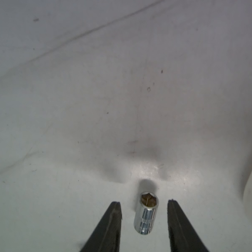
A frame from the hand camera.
Please work out how wide the socket at x=145, y=217 is. Give it in cm. Leave out the unit.
Answer:
1.6
The socket at x=145, y=217 to the desktop at x=40, y=131, how far in cm? Leave out the unit.
Answer:
9.5
